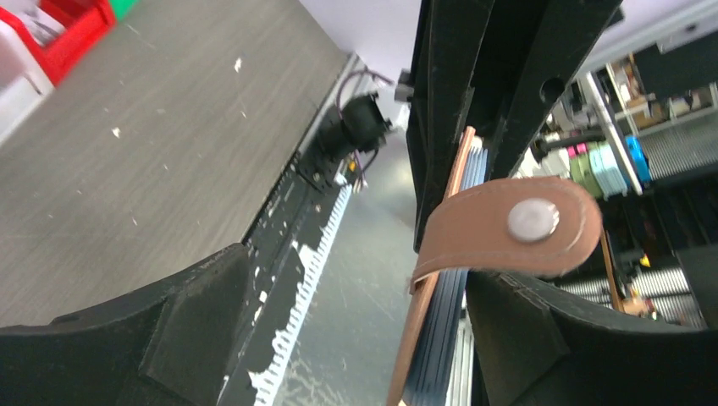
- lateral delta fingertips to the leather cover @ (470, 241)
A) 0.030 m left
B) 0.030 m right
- B) 0.030 m right
